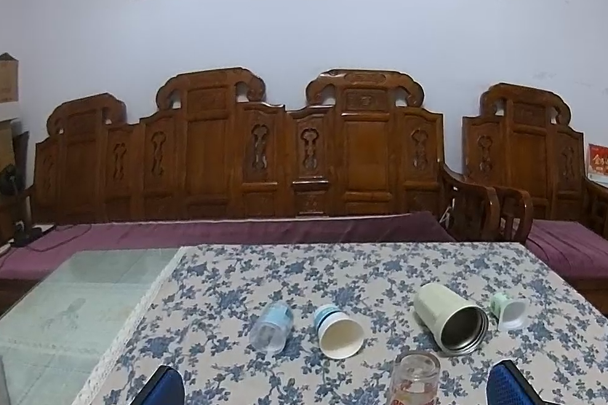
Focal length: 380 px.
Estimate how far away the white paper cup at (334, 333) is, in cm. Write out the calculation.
Actual size ~ 6.8 cm
Opposite edges: (321, 350), (348, 316)
Apparent size = sqrt((348 - 321)**2 + (350 - 316)**2) = 43 px
Distance from the camera = focal length * actual size / apparent size = 380 * 6.8 / 43 = 60.1 cm
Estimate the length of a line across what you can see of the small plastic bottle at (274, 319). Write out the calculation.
Actual size ~ 9.1 cm
Opposite edges: (262, 351), (282, 302)
Apparent size = sqrt((282 - 262)**2 + (351 - 302)**2) = 53 px
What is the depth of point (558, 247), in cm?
126.9
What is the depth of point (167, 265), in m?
0.905
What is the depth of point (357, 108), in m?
1.594
